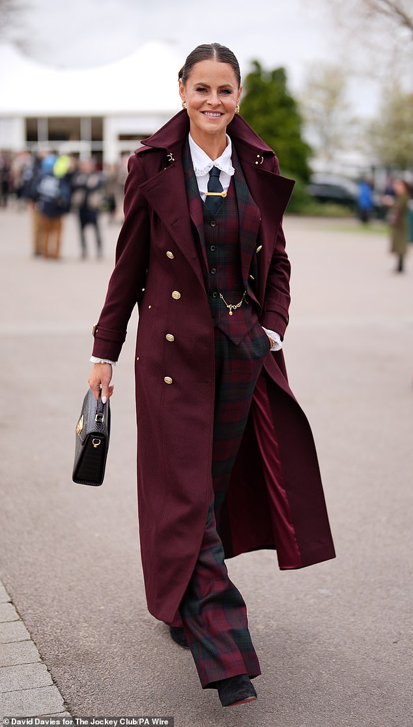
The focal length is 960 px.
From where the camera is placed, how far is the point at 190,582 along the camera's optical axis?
302 cm

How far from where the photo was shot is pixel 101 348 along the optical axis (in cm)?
325

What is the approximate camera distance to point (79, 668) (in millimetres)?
3375

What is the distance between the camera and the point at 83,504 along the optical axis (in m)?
5.15

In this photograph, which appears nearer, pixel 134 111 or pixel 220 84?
pixel 220 84

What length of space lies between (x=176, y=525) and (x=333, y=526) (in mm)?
1984

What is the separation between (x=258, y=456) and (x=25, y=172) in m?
25.4

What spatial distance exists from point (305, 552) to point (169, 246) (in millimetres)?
1183

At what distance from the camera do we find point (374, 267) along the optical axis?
18.2 meters

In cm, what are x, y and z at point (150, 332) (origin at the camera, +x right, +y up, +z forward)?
(-18, 10, 315)

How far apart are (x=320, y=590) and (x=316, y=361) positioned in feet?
16.2

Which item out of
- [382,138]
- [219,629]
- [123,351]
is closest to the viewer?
[219,629]

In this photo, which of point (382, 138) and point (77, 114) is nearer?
point (77, 114)

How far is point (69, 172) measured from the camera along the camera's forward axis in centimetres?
1806

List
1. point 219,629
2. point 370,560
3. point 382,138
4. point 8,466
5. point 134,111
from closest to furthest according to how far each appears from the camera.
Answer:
point 219,629 < point 370,560 < point 8,466 < point 134,111 < point 382,138

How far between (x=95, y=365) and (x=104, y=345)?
0.24ft

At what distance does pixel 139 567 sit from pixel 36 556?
49cm

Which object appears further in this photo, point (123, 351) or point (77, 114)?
point (77, 114)

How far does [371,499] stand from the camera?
529 cm

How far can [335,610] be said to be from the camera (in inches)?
155

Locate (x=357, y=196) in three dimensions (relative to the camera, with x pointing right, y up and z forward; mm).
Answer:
(5495, 6074, 34781)

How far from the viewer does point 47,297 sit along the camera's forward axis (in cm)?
1248

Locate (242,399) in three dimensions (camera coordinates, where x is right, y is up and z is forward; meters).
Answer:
(0.12, -0.12, 3.21)
